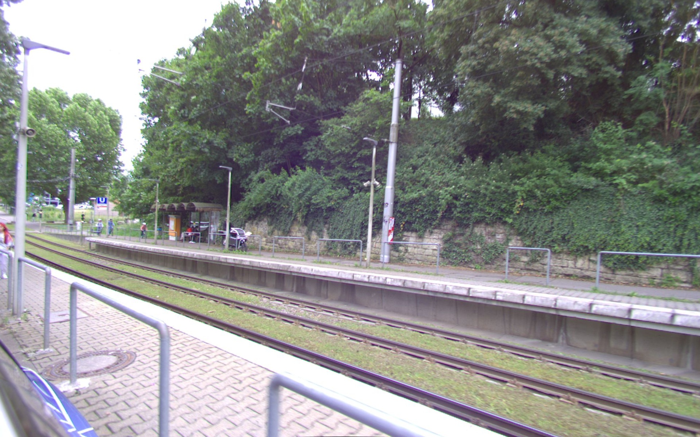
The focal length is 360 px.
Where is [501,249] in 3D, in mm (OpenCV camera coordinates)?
(4981, 992, 11571)

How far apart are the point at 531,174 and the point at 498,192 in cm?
129

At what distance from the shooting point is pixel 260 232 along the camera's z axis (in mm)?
20424

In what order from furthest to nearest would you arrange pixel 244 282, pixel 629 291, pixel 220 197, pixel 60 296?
pixel 220 197
pixel 244 282
pixel 629 291
pixel 60 296

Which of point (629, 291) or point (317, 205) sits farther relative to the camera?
point (317, 205)

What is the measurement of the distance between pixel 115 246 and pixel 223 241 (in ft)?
34.8

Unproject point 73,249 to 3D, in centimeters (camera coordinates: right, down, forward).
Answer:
(-2379, 274, 3191)

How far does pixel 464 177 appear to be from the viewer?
13074 mm

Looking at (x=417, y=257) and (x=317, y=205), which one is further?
(x=317, y=205)

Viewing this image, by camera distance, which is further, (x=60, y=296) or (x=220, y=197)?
(x=220, y=197)

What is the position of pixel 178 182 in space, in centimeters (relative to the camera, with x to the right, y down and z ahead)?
(-1240, -251, 2711)

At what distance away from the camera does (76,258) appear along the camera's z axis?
84.5ft

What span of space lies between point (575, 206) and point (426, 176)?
5.00 metres

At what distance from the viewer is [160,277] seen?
17584mm

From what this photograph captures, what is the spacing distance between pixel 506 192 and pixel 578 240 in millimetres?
2417

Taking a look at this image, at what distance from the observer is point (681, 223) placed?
8764 mm

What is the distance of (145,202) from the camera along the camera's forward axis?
1295 inches

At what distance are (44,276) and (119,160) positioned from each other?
208 ft

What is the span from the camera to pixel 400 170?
1540 cm

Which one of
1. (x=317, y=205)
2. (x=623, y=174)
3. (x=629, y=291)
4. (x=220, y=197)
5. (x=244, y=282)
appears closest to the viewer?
(x=629, y=291)

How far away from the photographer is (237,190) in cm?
2614

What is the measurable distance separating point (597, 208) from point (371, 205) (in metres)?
7.73

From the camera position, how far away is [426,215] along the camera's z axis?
13355mm
